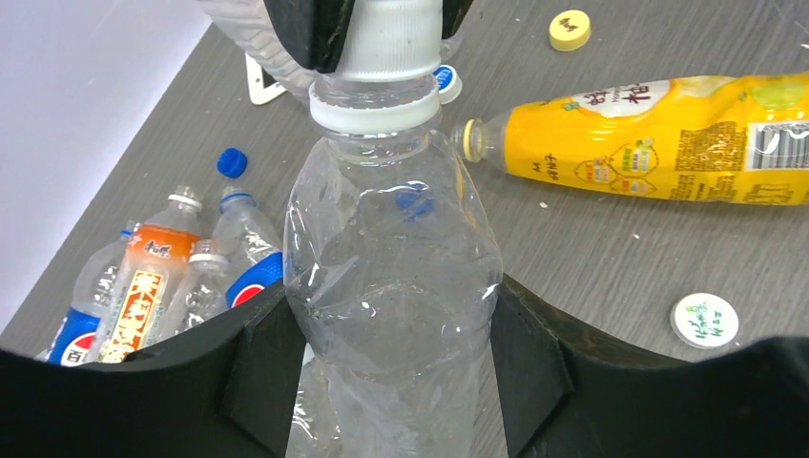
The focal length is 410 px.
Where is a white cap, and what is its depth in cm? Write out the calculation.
Location: (703, 314)
Edge pixels: (705, 293), (705, 348)
Size in pixels = 348 - 293 = 55 px
Physical size: about 3.0 cm
Depth = focal length * physical size / size in pixels = 410 * 3.0 / 55 = 22.4 cm
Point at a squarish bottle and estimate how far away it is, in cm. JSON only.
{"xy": [394, 262], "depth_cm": 10.5}
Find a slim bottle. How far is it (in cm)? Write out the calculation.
Location: (158, 252)
Edge pixels: (121, 266), (174, 290)
Size in pixels = sqrt((174 - 121)^2 + (290 - 266)^2) = 58 px
Physical size: about 5.0 cm
Depth = focal length * physical size / size in pixels = 410 * 5.0 / 58 = 35.3 cm
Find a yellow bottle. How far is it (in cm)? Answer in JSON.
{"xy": [697, 138], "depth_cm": 21.1}
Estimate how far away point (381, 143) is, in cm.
9.4
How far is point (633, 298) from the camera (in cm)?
25.2
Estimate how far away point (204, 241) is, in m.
0.36
